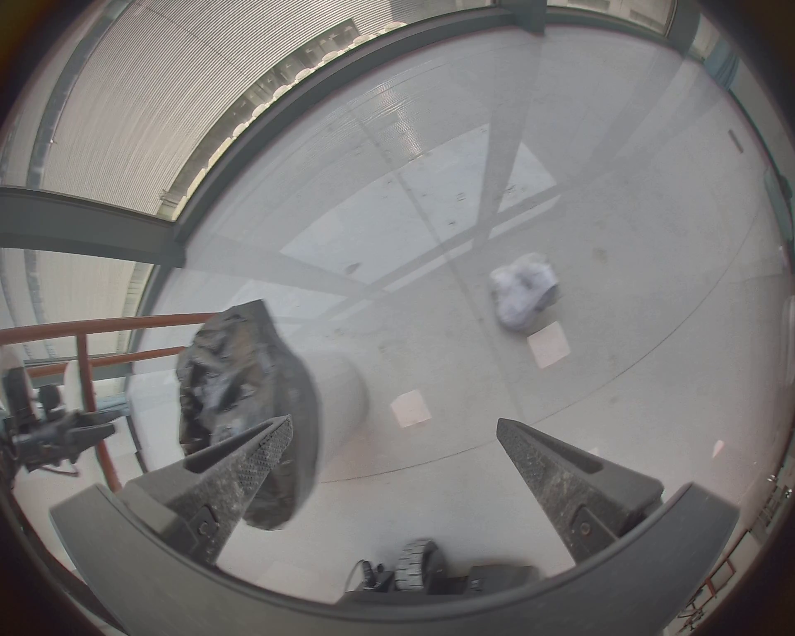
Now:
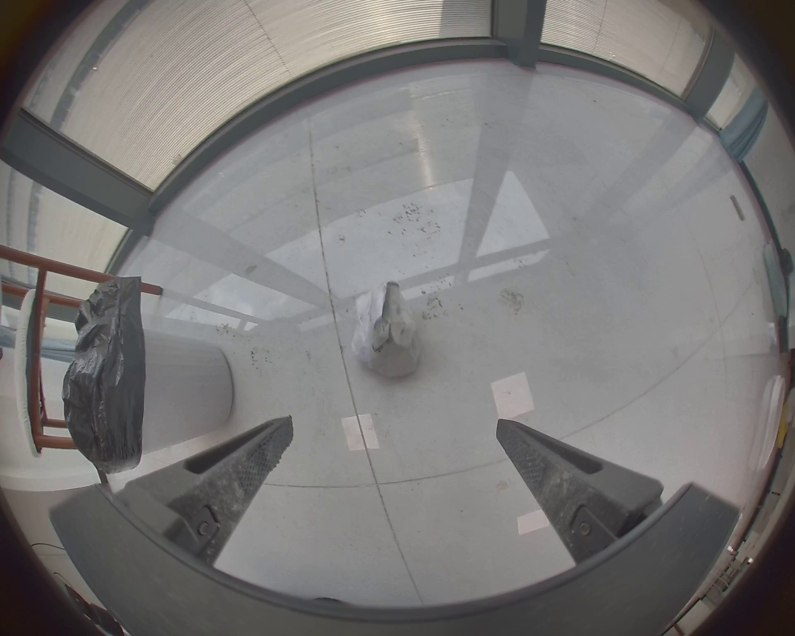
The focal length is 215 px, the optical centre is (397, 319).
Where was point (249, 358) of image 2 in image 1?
[376, 354]
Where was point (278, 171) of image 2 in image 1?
[346, 165]
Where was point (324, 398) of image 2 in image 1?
[470, 370]
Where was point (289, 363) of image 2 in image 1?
[427, 347]
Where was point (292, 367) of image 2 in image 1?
[431, 350]
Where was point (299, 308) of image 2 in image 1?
[426, 295]
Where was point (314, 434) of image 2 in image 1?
[463, 406]
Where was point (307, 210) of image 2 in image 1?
[402, 200]
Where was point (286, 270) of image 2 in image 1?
[400, 260]
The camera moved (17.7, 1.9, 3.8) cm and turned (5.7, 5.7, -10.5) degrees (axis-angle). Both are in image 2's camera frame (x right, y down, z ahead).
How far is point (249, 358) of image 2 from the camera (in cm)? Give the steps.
Match in image 1: (376, 354)
Lens distortion: too large to triangulate
Depth ~ 33.8 cm
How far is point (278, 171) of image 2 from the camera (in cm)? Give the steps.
Match in image 1: (346, 165)
Lens distortion: too large to triangulate
Depth ~ 39.0 cm
